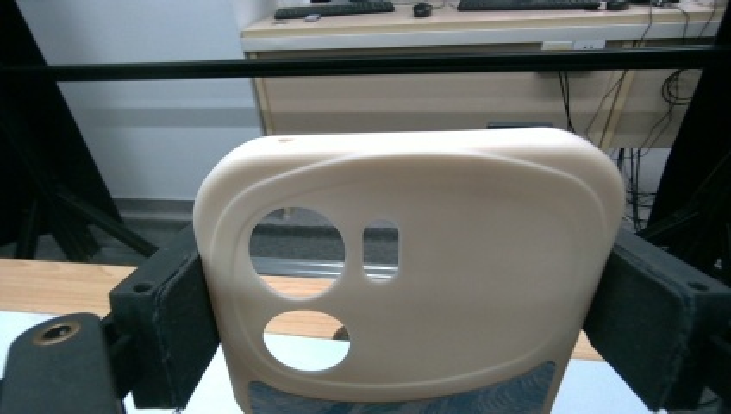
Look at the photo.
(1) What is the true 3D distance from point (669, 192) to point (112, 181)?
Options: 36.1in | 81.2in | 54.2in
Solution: 81.2in
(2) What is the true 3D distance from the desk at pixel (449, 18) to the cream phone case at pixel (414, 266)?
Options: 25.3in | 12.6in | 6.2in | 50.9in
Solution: 50.9in
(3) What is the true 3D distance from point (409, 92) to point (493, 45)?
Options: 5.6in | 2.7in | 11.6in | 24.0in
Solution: 11.6in
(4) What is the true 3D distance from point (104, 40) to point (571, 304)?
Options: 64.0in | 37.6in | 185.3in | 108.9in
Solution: 64.0in
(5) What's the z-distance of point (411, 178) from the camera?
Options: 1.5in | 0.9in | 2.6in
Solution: 2.6in
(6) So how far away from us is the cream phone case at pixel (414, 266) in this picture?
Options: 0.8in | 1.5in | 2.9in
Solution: 2.9in
